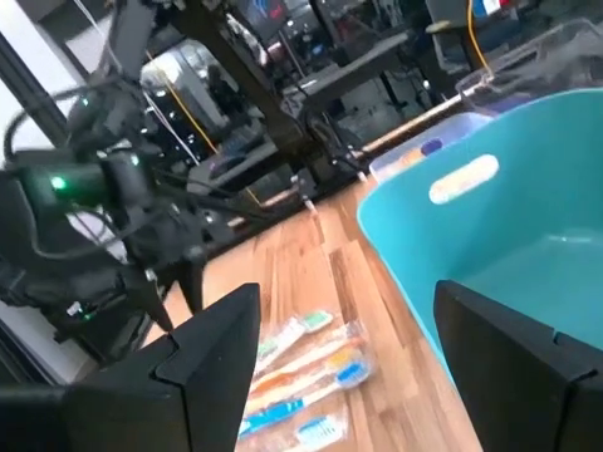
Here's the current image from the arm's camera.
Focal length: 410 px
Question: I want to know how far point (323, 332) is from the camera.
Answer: 39.7 cm

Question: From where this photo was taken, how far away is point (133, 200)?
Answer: 42.8 cm

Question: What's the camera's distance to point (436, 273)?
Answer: 34.1 cm

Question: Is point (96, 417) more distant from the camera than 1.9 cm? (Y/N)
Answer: Y

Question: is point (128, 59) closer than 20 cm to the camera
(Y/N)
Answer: N

